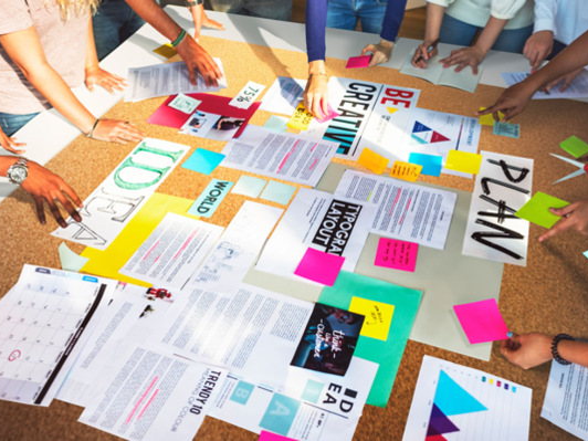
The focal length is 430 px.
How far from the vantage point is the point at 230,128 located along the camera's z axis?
120cm

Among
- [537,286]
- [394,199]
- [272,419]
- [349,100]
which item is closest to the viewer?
[272,419]

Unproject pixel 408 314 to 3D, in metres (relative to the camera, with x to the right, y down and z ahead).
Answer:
(0.21, 0.17, 0.79)

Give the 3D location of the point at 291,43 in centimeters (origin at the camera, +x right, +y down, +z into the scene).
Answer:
(-1, -62, 151)

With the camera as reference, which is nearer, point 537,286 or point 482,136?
point 537,286

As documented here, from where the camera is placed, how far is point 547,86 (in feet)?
4.12

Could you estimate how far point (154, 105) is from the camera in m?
1.28

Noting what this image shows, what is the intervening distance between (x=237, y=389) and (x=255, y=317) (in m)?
0.13

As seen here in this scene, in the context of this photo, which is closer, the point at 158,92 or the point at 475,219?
the point at 475,219

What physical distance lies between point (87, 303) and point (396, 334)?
1.90 ft

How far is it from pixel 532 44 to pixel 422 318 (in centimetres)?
105

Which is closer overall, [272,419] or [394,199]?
[272,419]

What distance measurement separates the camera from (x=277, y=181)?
105 cm

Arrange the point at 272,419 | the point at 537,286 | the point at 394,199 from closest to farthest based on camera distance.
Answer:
the point at 272,419
the point at 537,286
the point at 394,199

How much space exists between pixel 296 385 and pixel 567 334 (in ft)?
1.58

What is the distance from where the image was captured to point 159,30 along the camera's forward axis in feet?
4.70

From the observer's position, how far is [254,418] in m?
0.68

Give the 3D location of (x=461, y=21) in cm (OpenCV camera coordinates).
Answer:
(58, -69, 147)

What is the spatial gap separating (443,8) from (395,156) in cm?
65

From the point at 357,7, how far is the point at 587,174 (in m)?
0.98

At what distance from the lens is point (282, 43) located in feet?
4.96

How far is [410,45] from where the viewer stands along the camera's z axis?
4.81 feet

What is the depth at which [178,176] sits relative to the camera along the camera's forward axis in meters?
1.07
